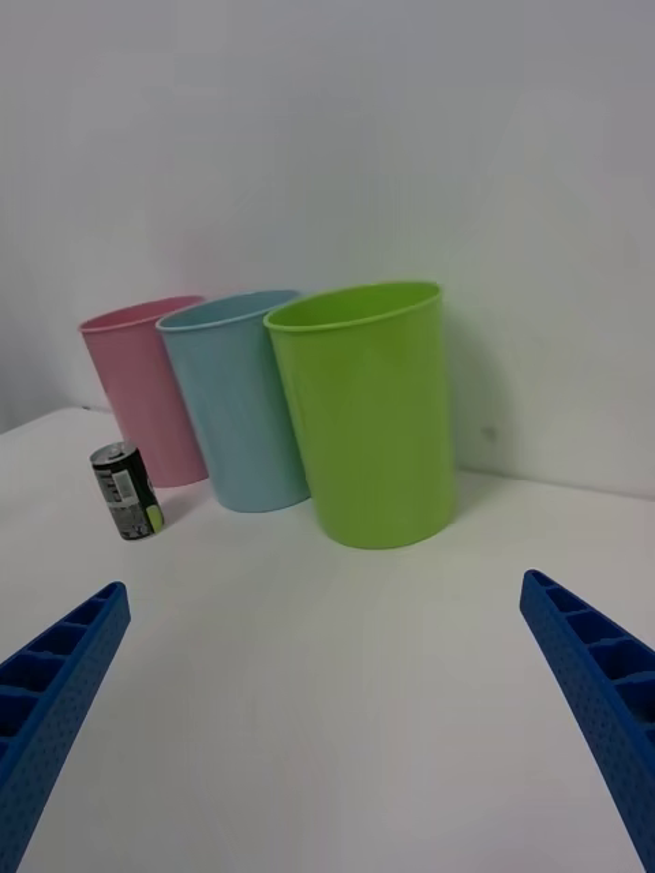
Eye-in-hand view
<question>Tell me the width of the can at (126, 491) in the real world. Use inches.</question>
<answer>~2 inches</answer>
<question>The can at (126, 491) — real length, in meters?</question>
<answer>~0.11 meters</answer>
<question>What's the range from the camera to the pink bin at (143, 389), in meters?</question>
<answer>~0.67 meters</answer>
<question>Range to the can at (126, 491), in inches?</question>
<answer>~23 inches</answer>
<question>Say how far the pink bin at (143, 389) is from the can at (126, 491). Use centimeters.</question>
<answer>~15 centimeters</answer>
